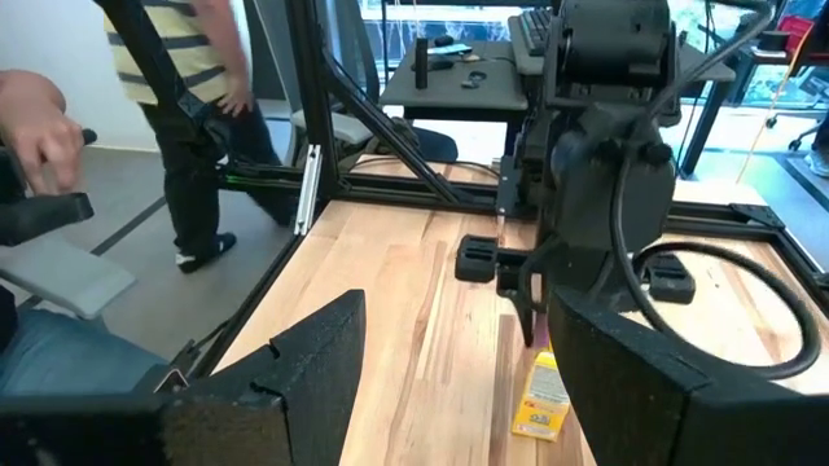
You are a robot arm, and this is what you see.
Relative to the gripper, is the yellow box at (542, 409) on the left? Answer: no
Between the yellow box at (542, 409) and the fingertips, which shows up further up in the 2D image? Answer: the fingertips
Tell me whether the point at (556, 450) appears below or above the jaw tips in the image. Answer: below
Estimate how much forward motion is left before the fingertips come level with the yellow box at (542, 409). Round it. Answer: 8 inches
